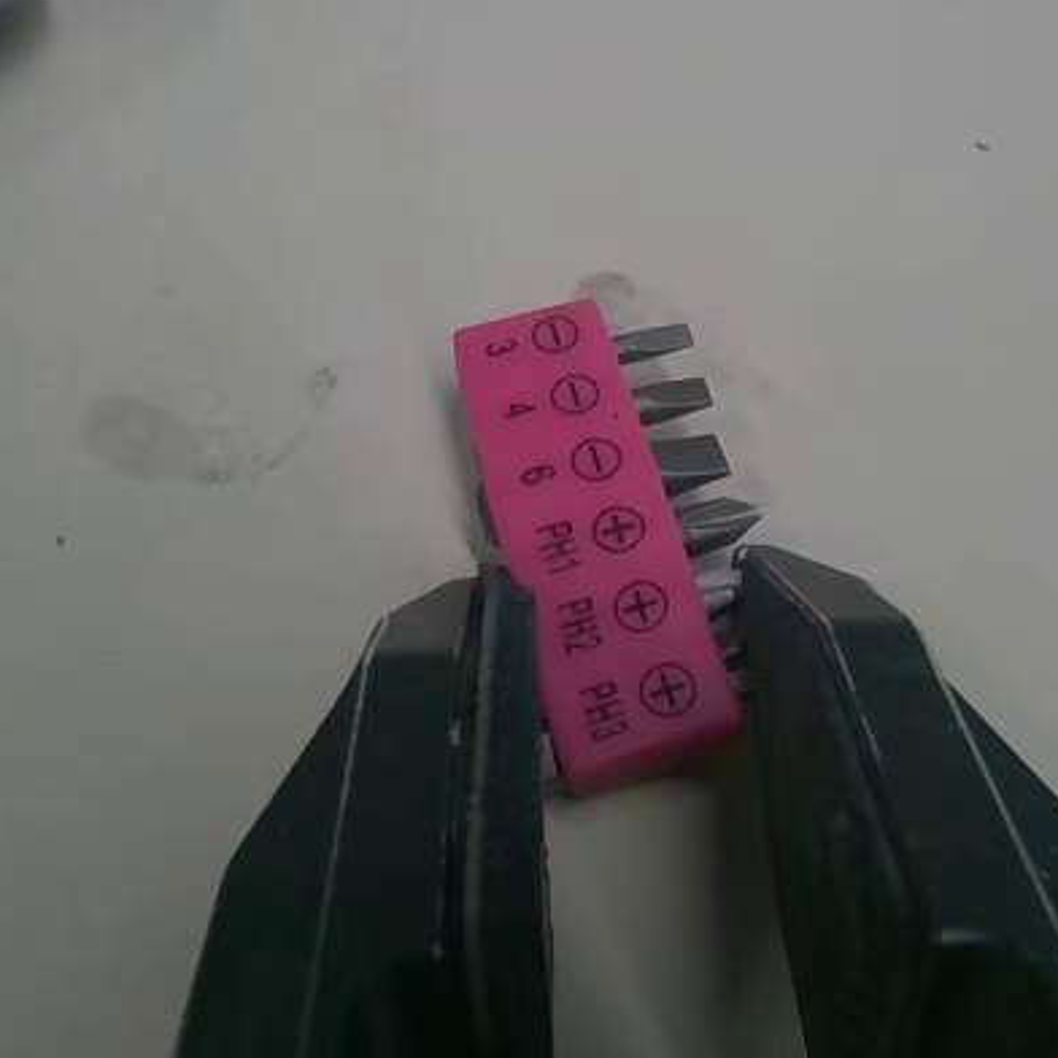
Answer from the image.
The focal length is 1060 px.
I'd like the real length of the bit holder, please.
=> roughly 45 millimetres
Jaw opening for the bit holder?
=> roughly 16 millimetres
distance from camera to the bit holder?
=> roughly 100 millimetres
